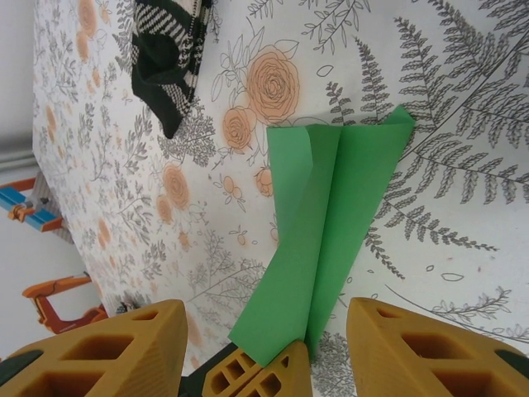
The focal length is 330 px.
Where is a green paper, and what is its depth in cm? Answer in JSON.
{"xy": [331, 171], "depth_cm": 14.8}
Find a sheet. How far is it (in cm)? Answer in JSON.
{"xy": [171, 218], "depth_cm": 31.6}
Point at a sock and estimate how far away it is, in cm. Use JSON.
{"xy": [169, 26], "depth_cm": 20.7}
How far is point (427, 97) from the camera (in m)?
0.127
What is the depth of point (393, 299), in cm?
16.5
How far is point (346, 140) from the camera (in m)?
0.145
